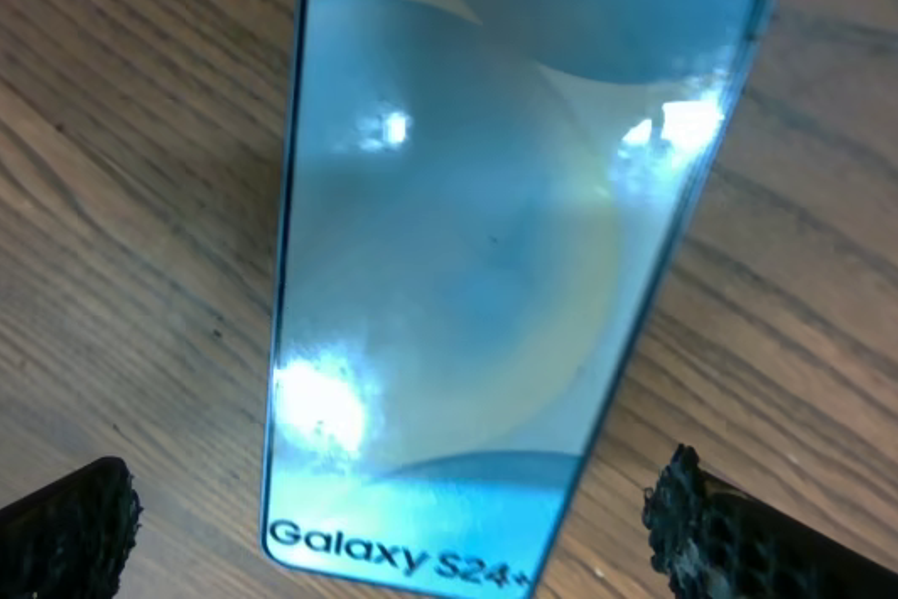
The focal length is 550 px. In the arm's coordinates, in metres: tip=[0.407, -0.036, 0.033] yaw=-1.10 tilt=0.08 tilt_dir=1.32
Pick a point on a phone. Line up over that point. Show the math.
Phone: at (508, 115)
Spot straight below the gripper: (407, 397)
Error right in the image ~ 0.017 m
Error up in the image ~ 0.060 m
Image right, in the arm's axes = (cos(yaw), sin(yaw)) = (cos(-1.10), sin(-1.10)) = (0.454, -0.891)
Image up, in the arm's axes = (-sin(yaw), cos(yaw)) = (0.891, 0.454)
Move = error right * image right + error up * image up = 0.017 * (0.454, -0.891) + 0.060 * (0.891, 0.454) = (0.061, 0.012) m
Target = tip + move = (0.407, -0.036) + (0.061, 0.012) = (0.468, -0.024) m
Distance to move = sqrt(0.061**2 + 0.012**2) = 0.062 m
Already lined up (within 0.02 m)? 0.062 >= 0.02, so no
